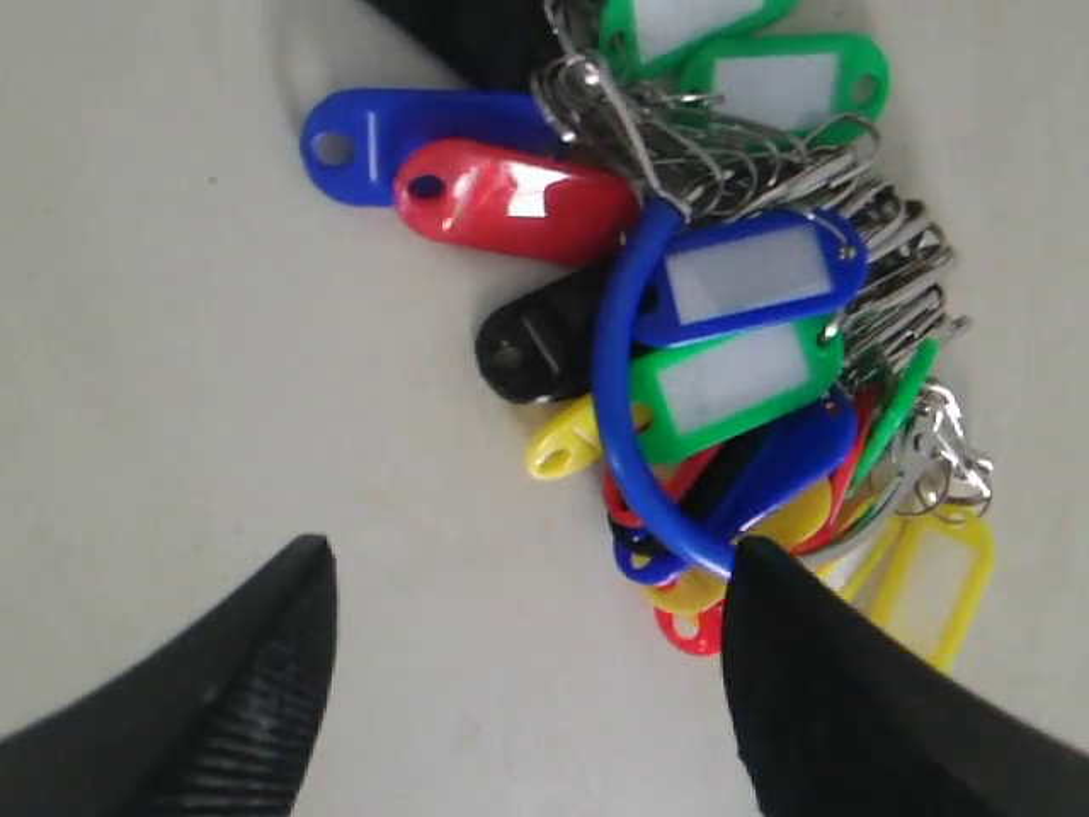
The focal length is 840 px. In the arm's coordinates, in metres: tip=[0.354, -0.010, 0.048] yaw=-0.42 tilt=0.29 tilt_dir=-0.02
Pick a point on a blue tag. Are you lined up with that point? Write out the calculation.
Blue tag: at (785, 264)
Where the gripper would land: (461, 459)
Offset right in the picture ≈ 0.059 m
Offset up in the picture ≈ 0.043 m
Picture right, in the arm's axes = (cos(yaw), sin(yaw)) = (cos(-0.42), sin(-0.42)) = (0.913, -0.408)
Picture up, in the arm's axes = (-sin(yaw), cos(yaw)) = (0.408, 0.913)
Move = offset right * picture right + offset up * picture up = 0.059 * (0.913, -0.408) + 0.043 * (0.408, 0.913) = (0.071, 0.015) m
Target = tip + move = (0.354, -0.010) + (0.071, 0.015) = (0.425, 0.005) m
Distance to move = sqrt(0.071^2 + 0.015^2) = 0.073 m
Lined up (within 0.02 m)? 0.073 >= 0.02, so no
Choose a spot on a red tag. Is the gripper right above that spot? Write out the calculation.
Red tag: at (470, 194)
Where the gripper would land: (461, 459)
Offset right in the picture ≈ 0.000 m
Offset up in the picture ≈ 0.055 m
Picture right, in the arm's axes = (cos(yaw), sin(yaw)) = (cos(-0.42), sin(-0.42)) = (0.913, -0.408)
Picture up, in the arm's axes = (-sin(yaw), cos(yaw)) = (0.408, 0.913)
Move = offset right * picture right + offset up * picture up = 0.000 * (0.913, -0.408) + 0.055 * (0.408, 0.913) = (0.022, 0.050) m
Target = tip + move = (0.354, -0.010) + (0.022, 0.050) = (0.376, 0.040) m
Distance to move = sqrt(0.022^2 + 0.050^2) = 0.055 m
Lined up (within 0.02 m)? 0.055 >= 0.02, so no
